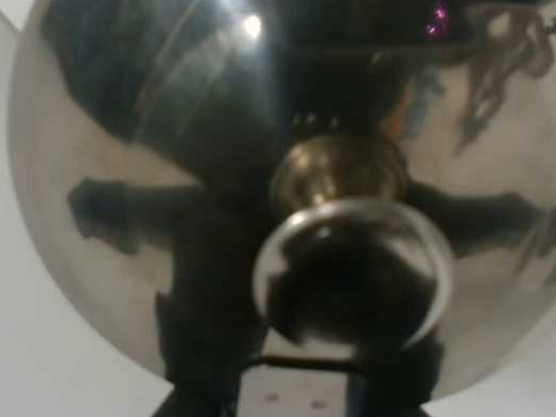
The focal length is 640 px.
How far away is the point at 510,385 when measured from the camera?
254 mm

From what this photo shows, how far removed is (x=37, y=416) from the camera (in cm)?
30.5

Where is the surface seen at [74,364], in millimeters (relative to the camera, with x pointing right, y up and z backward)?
(-102, -78, -325)

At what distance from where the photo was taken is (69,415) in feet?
1.022

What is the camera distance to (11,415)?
0.986 feet

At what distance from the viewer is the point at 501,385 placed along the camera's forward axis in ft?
0.842

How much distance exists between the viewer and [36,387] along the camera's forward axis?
1.022 ft

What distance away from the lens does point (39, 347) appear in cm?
32.2

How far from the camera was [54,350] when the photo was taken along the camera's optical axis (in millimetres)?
324

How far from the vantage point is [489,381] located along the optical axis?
26.0 centimetres
